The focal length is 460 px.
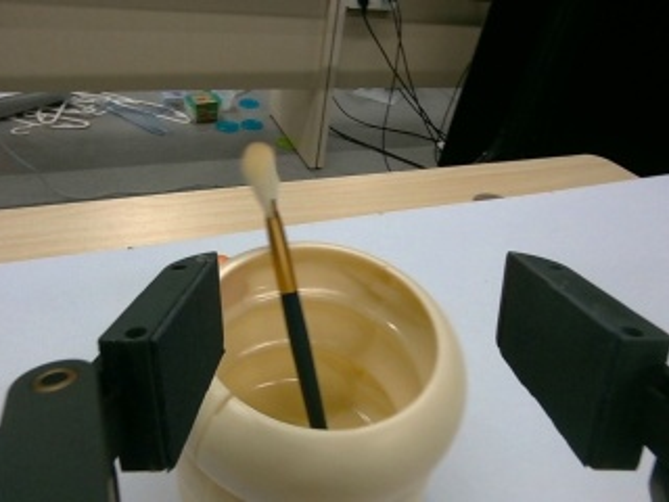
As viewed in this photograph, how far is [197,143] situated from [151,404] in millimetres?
1898

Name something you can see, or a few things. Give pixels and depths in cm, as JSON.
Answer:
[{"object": "slim dark-handled brush", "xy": [291, 314], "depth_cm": 17.0}]

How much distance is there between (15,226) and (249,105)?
1.97 metres

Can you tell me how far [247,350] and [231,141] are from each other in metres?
1.80

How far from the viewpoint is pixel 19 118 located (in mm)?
1788

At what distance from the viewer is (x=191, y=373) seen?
0.269ft

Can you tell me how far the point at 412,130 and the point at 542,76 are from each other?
927mm

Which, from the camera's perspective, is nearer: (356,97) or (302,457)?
(302,457)

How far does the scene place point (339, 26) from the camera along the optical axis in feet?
4.65

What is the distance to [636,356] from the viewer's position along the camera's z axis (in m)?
0.07

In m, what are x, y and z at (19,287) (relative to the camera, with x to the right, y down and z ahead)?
(-0.192, 0.022, 0.272)

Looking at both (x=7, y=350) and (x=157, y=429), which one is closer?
(x=157, y=429)

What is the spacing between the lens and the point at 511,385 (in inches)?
10.39

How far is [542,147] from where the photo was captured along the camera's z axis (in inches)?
52.68

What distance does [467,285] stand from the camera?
0.33 metres

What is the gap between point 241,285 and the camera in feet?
0.59

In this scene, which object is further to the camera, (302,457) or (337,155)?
(337,155)

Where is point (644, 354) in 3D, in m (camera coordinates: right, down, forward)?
(0.047, 0.016, 0.069)
